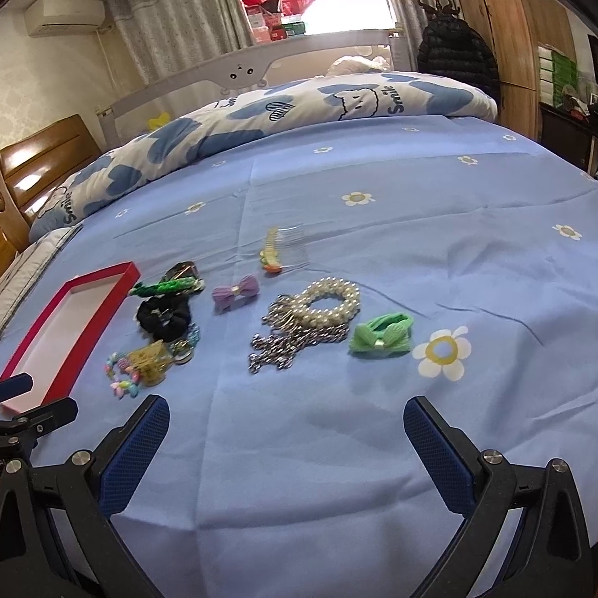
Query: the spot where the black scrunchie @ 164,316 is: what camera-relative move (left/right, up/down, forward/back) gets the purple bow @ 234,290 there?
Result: left 8.3 cm, down 2.7 cm, forward 0.4 cm
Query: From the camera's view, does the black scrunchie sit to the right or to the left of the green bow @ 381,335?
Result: left
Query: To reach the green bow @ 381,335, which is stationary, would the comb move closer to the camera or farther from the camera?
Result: closer
